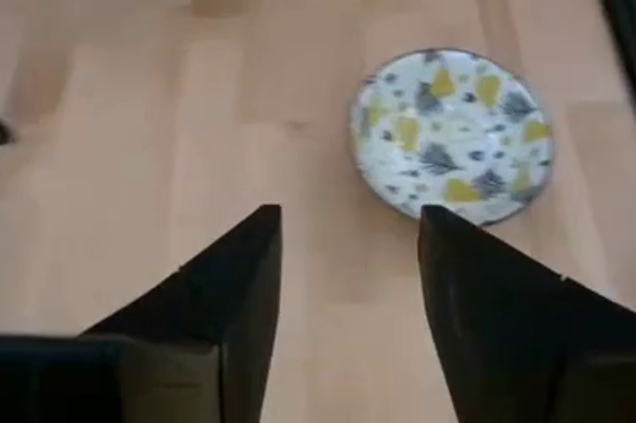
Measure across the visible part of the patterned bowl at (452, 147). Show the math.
True span ≈ 11.9 cm
Edge pixels: (352, 137), (549, 137)
Apparent span = 549 - 352 = 197 px
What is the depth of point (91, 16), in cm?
47.3
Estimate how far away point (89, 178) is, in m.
0.41
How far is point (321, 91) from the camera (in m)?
0.42
